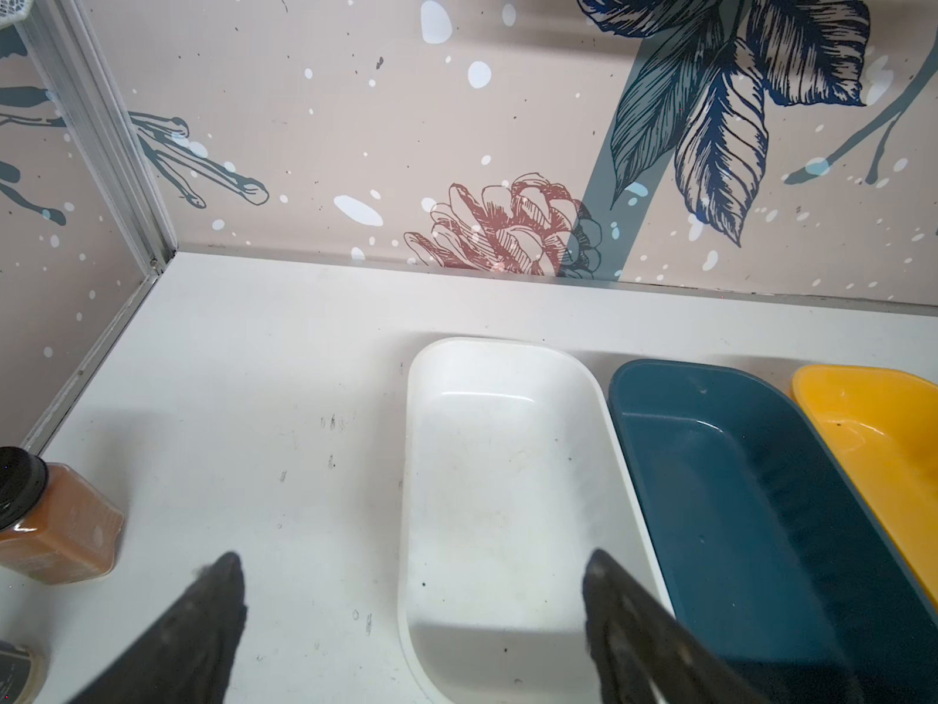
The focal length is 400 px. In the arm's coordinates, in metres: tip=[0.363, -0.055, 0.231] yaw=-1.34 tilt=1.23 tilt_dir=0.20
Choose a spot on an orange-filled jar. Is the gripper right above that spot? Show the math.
Orange-filled jar: pixel (29, 517)
Going straight down, the gripper lands at: (383, 679)
Error right in the image ~ -0.199 m
Error up in the image ~ 0.057 m
Image right, in the arm's axes = (cos(yaw), sin(yaw)) = (cos(-1.34), sin(-1.34)) = (0.229, -0.973)
Image up, in the arm's axes = (-sin(yaw), cos(yaw)) = (0.973, 0.229)
Move = error right * image right + error up * image up = -0.199 * (0.229, -0.973) + 0.057 * (0.973, 0.229) = (0.010, 0.207) m
New position = tip + move = (0.363, -0.055) + (0.010, 0.207) = (0.373, 0.152) m
Length of the move = sqrt(0.010**2 + 0.207**2) = 0.207 m
Lined up (within 0.02 m)? 0.207 >= 0.02, so no
